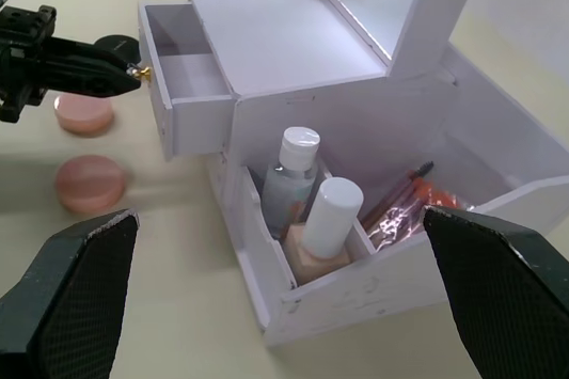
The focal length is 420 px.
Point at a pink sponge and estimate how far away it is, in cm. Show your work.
Location: (90, 180)
Edge pixels: (56, 184), (125, 184)
Size in pixels = 125 - 56 = 69 px
Actual size ≈ 5.4 cm
Distance from the camera = focal length * actual size / size in pixels = 420 * 5.4 / 69 = 32.9 cm
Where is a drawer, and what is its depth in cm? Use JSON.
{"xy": [192, 100], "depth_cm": 26.1}
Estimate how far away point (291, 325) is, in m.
0.264
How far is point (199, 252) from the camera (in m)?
0.324
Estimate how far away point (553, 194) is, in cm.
23.7
